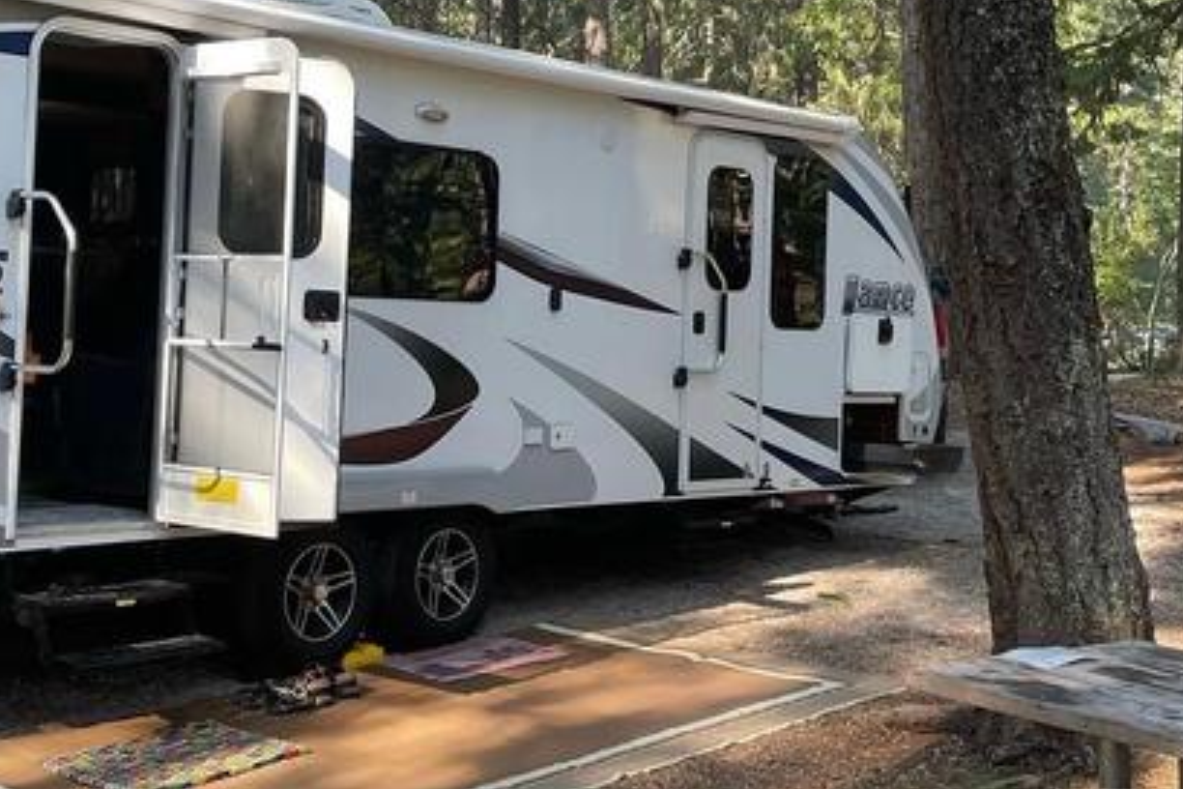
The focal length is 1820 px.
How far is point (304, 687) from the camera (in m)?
6.88
